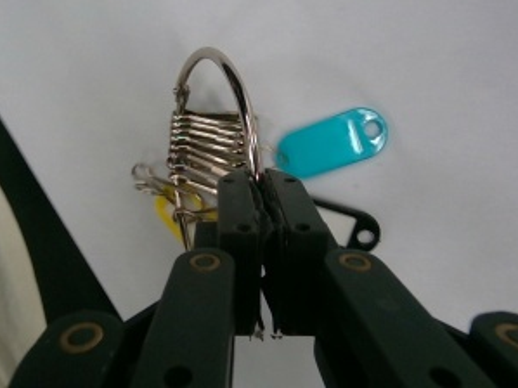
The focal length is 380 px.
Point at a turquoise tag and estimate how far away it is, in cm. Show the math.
Pixel: (331, 142)
Endpoints: (276, 163), (385, 124)
Span in pixels = sqrt((385 - 276)^2 + (163 - 124)^2) = 116 px
True span ≈ 4.7 cm
Depth = focal length * true span / span in pixels = 380 * 4.7 / 116 = 15.4 cm
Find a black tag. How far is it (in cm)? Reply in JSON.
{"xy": [356, 227], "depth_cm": 16.7}
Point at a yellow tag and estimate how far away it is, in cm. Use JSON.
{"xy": [167, 213], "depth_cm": 18.7}
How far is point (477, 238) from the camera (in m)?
0.16
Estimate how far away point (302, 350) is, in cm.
18.3
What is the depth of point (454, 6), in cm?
14.7
